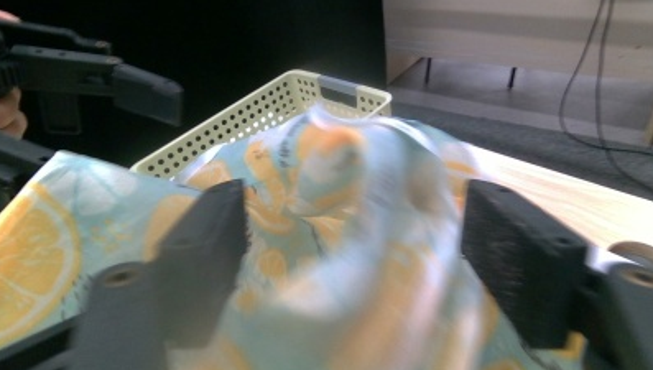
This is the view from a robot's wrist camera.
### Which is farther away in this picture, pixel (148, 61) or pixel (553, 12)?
Pixel (553, 12)

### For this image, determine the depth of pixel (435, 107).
1.74 m

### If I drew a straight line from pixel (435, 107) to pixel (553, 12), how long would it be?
0.64 m

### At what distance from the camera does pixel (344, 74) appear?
1.32 m

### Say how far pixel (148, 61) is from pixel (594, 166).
1.43 m

